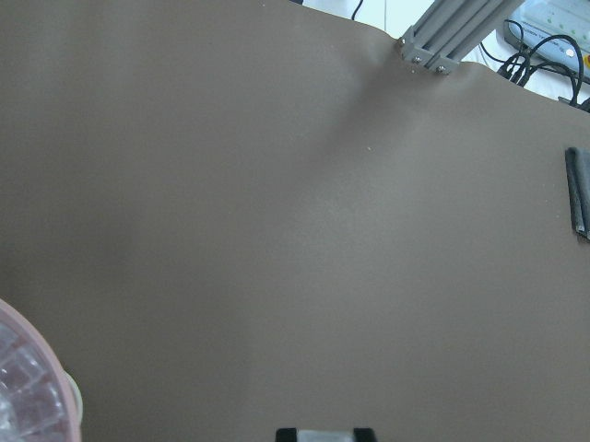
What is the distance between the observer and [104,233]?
0.326 metres

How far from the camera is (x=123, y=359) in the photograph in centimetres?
30.4

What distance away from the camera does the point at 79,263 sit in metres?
0.314

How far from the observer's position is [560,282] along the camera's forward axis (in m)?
0.475

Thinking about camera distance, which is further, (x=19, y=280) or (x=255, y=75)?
(x=255, y=75)

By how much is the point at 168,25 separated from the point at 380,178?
25.0 centimetres

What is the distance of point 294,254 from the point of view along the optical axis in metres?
0.374

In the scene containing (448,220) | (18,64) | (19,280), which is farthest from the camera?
(448,220)

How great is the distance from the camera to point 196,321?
32.9 centimetres

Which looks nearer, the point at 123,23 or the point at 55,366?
the point at 55,366

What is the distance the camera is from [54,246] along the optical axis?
31.2 cm

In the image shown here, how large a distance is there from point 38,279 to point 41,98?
0.482 ft

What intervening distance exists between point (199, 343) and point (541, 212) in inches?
16.19

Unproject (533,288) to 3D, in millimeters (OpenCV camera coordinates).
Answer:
(254, 70, 458)

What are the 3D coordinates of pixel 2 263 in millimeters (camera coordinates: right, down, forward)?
(-204, 28, 297)

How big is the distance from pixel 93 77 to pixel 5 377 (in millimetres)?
246

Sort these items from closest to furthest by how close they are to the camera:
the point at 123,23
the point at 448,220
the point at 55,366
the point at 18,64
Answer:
the point at 55,366, the point at 18,64, the point at 123,23, the point at 448,220

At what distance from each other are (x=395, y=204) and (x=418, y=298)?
9.4 cm

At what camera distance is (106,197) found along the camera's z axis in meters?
0.335

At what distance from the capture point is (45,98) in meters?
0.342

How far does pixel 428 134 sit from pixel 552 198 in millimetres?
179

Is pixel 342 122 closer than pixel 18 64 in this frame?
No

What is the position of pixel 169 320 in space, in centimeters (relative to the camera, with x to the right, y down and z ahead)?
(-9.5, 7.3, 32.3)
